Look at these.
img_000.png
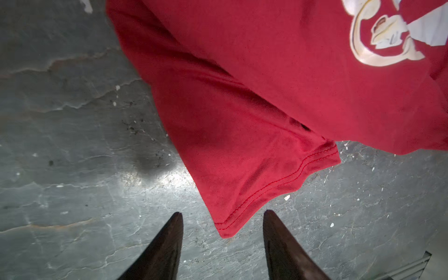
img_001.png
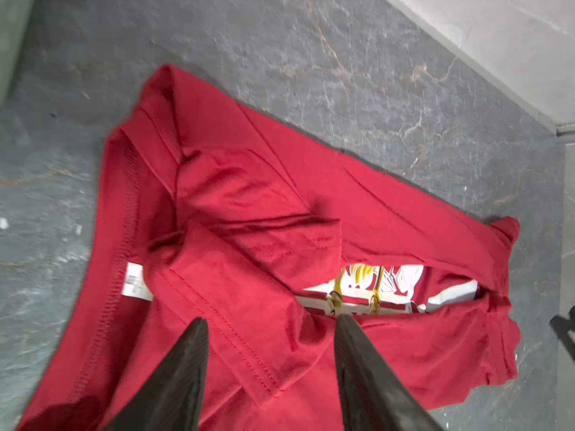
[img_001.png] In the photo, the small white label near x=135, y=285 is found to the left of the gripper.
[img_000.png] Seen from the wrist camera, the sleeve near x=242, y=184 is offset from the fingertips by 0.02 m to the right.
